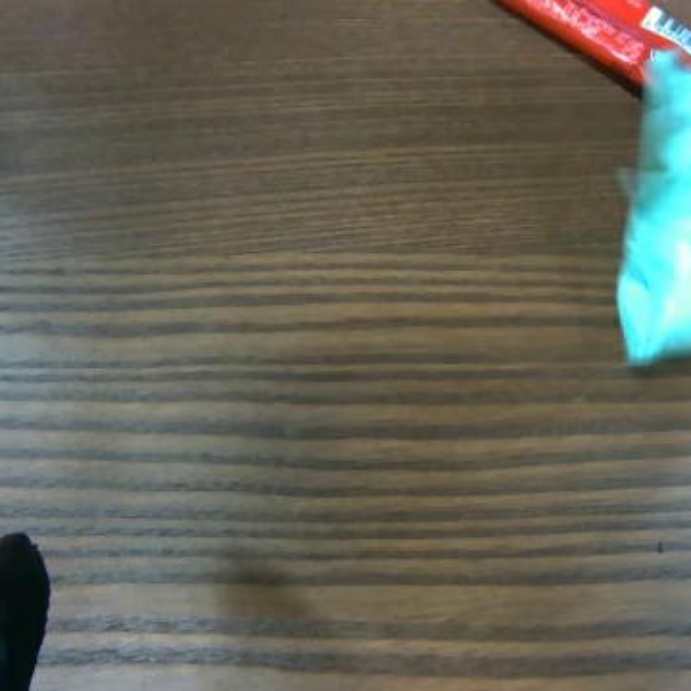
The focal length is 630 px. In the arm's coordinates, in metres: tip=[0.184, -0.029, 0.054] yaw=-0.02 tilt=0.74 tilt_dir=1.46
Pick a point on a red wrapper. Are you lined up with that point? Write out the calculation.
Red wrapper: pixel (620, 29)
Spot straight below the gripper: (371, 550)
Offset right in the image ~ 0.078 m
Offset up in the image ~ 0.165 m
Image right, in the arm's axes = (cos(yaw), sin(yaw)) = (cos(-0.02), sin(-0.02)) = (1.000, -0.020)
Image up, in the arm's axes = (-sin(yaw), cos(yaw)) = (0.020, 1.000)
Move = offset right * image right + offset up * image up = 0.078 * (1.000, -0.020) + 0.165 * (0.020, 1.000) = (0.081, 0.163) m
Target = tip + move = (0.184, -0.029) + (0.081, 0.163) = (0.265, 0.134) m
Distance to move = sqrt(0.081**2 + 0.163**2) = 0.182 m
Lined up (within 0.02 m)? 0.182 >= 0.02, so no
